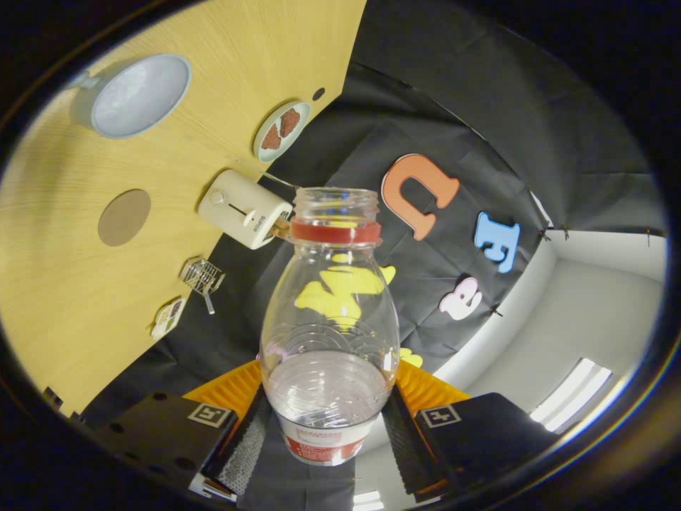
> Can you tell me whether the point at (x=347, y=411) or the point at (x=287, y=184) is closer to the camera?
The point at (x=347, y=411) is in front.
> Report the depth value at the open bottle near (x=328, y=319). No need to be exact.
I'd say 76 mm.
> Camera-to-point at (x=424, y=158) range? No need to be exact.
Somewhere near 833 mm.
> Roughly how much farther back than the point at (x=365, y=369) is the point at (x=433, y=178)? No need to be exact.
The point at (x=433, y=178) is 789 mm farther back.
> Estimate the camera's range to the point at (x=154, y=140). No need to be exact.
Approximately 186 mm.
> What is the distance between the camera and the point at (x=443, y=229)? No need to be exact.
Estimated at 942 mm.
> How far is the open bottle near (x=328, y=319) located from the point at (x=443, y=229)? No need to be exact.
approx 989 mm
